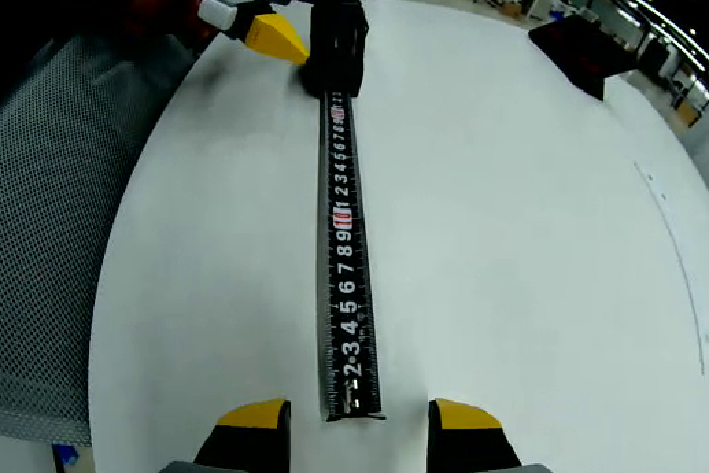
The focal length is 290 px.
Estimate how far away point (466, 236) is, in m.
0.172
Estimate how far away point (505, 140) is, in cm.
21.2
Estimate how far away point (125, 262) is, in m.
0.150
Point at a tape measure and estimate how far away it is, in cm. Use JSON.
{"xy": [349, 351], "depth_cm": 12.9}
